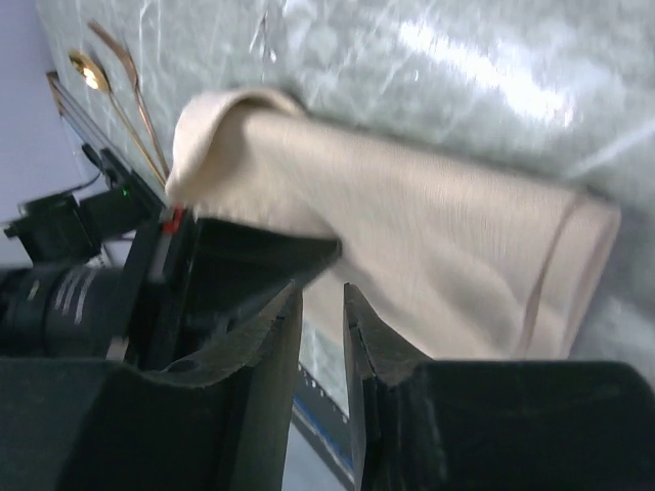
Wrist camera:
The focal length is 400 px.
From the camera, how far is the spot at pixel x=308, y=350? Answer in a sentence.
In this image, the depth of the spot at pixel x=308, y=350 is roughly 35.3 cm.
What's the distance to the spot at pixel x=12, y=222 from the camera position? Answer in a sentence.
Seen from the camera, the spot at pixel x=12, y=222 lies at a depth of 42.8 cm.
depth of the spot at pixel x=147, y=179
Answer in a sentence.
The camera sees the spot at pixel x=147, y=179 at a depth of 49.2 cm.
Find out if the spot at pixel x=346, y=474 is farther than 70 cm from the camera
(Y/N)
N
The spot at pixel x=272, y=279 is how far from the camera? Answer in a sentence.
In this image, the depth of the spot at pixel x=272, y=279 is roughly 21.2 cm.
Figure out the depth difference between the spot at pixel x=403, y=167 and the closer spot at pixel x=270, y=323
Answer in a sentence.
The distance from the camera to the spot at pixel x=403, y=167 minus the distance to the spot at pixel x=270, y=323 comes out to 7.3 cm.
